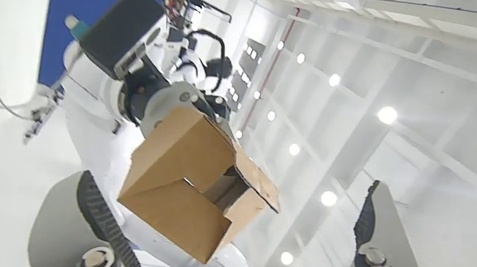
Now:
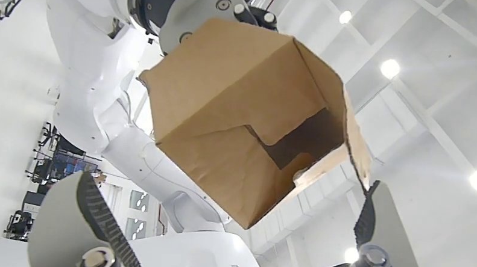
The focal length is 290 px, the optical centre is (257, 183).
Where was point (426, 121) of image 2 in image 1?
[437, 156]
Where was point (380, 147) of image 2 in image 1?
[399, 190]
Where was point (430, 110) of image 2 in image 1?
[439, 145]
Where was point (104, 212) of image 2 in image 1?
on the gripper
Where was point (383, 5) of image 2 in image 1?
[367, 62]
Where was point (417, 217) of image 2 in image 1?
[457, 254]
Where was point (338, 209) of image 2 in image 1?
hidden
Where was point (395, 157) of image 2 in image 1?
[416, 196]
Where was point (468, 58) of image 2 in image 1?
[459, 90]
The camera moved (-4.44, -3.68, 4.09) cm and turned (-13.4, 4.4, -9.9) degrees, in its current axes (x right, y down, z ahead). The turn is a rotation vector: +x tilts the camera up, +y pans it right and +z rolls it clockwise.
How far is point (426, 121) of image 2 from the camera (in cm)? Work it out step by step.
Same point in image 1: (437, 156)
Lens distortion: small
With the camera's turn undone = (437, 156) rotated by (13.4, -4.4, 9.9) degrees = (421, 118)
Parallax in x = 421 - 426 = -5 px, too small to triangulate
Depth ≈ 420.3 cm
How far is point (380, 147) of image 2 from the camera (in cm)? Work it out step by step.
Same point in image 1: (399, 190)
Lens distortion: small
With the camera's turn undone = (399, 190) rotated by (13.4, -4.4, 9.9) degrees = (376, 145)
Parallax in x = 376 - 380 = -4 px, too small to triangulate
Depth ≈ 461.5 cm
